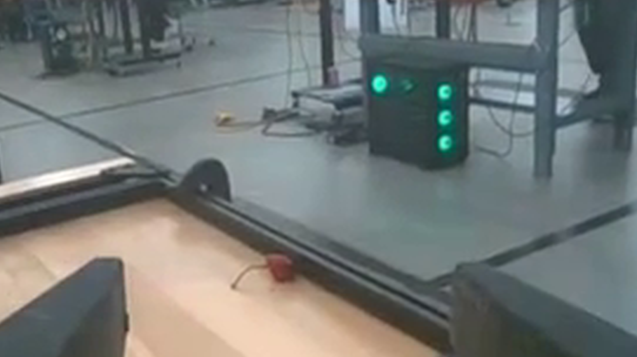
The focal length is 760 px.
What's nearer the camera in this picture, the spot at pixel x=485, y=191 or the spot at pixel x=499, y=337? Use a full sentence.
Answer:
In this photo, of the spot at pixel x=485, y=191 and the spot at pixel x=499, y=337, the one closer to the camera is the spot at pixel x=499, y=337.
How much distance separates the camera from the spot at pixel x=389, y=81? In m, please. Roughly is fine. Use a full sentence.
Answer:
The spot at pixel x=389, y=81 sits 3.5 meters from the camera.
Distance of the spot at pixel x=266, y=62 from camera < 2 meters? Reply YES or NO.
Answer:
NO
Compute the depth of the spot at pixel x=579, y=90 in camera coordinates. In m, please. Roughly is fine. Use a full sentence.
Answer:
The depth of the spot at pixel x=579, y=90 is 3.9 meters.
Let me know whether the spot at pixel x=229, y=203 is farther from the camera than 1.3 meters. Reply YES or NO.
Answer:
NO
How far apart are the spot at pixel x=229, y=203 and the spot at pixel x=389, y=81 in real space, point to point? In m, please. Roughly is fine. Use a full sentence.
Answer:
Measured point to point, the spot at pixel x=229, y=203 and the spot at pixel x=389, y=81 are 2.8 meters apart.
